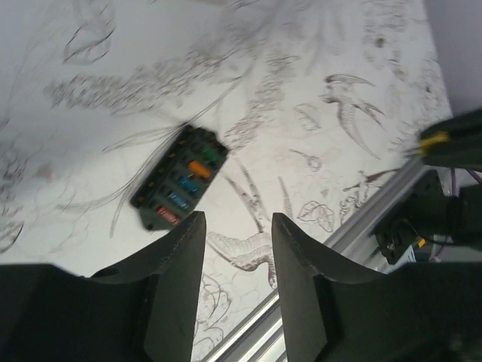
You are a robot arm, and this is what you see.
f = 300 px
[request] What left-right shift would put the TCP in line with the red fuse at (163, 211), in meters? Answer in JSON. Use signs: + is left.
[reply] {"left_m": 0.057}
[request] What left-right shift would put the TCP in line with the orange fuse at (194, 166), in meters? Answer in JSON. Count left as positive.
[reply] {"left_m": 0.034}
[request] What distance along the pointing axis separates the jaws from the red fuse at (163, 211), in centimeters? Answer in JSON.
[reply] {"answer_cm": 5.3}
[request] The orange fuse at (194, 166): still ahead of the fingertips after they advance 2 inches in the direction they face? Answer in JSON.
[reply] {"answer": true}
